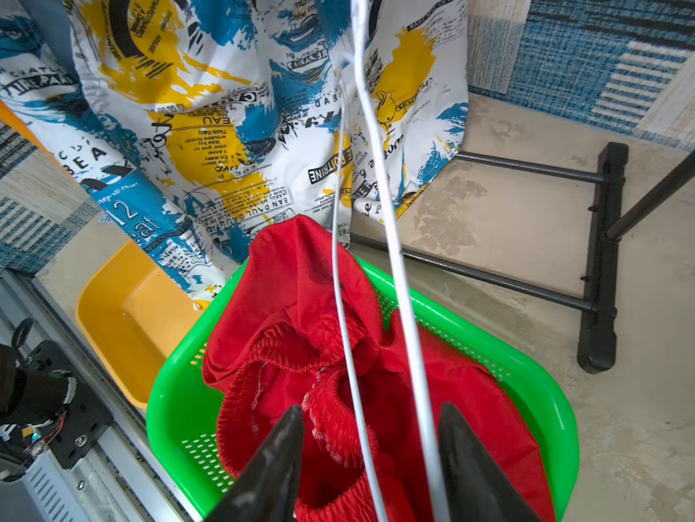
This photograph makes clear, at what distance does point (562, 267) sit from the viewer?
1.218ft

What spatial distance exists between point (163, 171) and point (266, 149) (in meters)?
0.112

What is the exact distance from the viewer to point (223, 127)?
0.331 metres

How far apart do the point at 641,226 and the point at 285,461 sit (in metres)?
0.514

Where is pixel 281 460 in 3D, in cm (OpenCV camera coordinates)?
(-1.6, 4.6, 7.4)

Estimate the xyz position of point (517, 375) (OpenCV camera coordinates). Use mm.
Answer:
(159, 100, 262)

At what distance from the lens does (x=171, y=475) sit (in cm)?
29.7

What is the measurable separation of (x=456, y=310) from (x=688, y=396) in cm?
25.2

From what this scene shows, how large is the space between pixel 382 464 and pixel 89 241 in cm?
66.7

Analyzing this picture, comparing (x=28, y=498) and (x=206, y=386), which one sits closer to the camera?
(x=206, y=386)

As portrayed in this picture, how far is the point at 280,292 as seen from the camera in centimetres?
37.2

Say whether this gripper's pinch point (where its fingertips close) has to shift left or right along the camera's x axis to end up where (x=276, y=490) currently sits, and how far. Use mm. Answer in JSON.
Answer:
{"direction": "left", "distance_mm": 25}

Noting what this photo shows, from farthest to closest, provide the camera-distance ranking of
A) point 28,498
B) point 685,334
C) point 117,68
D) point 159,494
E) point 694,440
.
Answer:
point 28,498 → point 159,494 → point 685,334 → point 694,440 → point 117,68

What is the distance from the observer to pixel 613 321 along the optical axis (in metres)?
0.314

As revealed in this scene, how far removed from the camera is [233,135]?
0.340 meters

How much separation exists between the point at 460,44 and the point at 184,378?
527 mm

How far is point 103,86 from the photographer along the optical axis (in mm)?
253

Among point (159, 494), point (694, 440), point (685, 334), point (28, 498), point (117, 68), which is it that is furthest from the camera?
point (28, 498)

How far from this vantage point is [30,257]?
64.0cm

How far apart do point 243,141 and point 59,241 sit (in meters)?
0.584

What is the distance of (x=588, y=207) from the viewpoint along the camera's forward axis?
1.284 ft

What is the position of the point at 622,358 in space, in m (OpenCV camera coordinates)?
(0.320, 0.106, 0.316)

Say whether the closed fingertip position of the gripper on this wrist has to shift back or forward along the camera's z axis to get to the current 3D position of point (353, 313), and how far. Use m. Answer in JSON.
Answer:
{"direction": "forward", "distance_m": 0.250}

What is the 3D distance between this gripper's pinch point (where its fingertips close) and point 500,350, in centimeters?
21.7

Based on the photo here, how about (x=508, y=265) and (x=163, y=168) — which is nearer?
(x=163, y=168)

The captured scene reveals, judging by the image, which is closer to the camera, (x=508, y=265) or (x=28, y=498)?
(x=508, y=265)

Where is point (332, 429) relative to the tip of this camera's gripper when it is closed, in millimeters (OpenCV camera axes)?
(-21, 99, 185)
